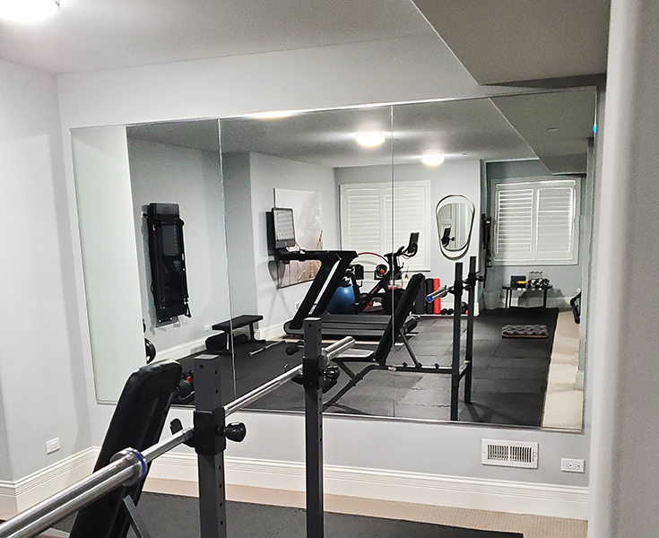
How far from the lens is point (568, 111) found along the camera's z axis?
2.63 meters

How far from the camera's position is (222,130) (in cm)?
313

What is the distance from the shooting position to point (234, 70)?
3.04 meters

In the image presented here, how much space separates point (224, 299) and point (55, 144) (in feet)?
4.50

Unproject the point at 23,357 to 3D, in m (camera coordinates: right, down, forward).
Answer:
(-1.71, 0.50, 3.12)

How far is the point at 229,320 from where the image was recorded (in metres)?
3.27

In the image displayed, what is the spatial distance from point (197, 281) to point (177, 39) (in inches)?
53.3

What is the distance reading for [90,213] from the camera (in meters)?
3.40

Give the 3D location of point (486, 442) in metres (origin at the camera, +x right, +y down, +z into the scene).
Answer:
(0.82, 0.90, 2.90)

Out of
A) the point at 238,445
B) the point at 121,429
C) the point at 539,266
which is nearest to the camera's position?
the point at 121,429

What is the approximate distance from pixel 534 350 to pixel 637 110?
271 centimetres

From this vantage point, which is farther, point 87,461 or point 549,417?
point 87,461

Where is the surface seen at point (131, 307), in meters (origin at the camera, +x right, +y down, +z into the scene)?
(-1.22, 0.24, 3.43)

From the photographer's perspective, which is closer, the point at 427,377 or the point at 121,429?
the point at 121,429

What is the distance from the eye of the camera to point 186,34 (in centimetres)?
263

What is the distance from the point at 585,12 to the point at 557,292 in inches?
64.3

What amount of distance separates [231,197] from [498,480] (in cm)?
212

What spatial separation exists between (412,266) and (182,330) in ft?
4.72

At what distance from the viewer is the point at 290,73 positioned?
297 centimetres

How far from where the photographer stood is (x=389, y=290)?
301 centimetres

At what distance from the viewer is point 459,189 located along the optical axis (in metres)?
2.90

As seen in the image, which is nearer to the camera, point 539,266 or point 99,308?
point 539,266

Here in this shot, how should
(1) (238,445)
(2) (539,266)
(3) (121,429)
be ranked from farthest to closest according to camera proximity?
(1) (238,445)
(2) (539,266)
(3) (121,429)
